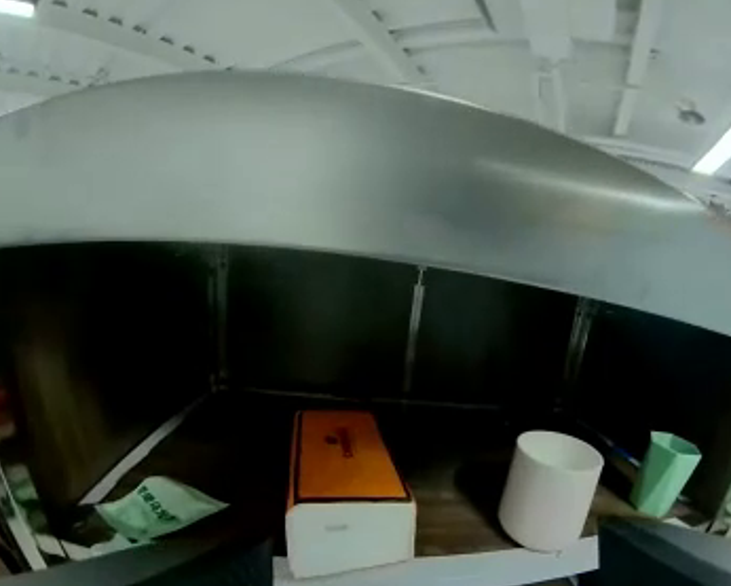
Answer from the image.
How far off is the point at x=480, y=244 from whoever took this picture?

around 13.8 centimeters

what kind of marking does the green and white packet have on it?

it has dark green printed writing on it.

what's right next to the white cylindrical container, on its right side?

a green angular cup

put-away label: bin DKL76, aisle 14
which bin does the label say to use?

DKL76

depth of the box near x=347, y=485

around 19.7 centimeters

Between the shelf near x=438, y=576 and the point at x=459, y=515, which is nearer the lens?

the shelf near x=438, y=576

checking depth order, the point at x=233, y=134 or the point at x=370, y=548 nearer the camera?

the point at x=233, y=134

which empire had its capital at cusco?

the inca empire

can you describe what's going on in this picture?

it's a view into a dark shelf with a few items lined up along the front, including a green and white packet, an orange and white box, a white cylindrical container and a green angular cup. a big curved grey panel runs across above them. behind that you can see a white ceiling with beams and lights.

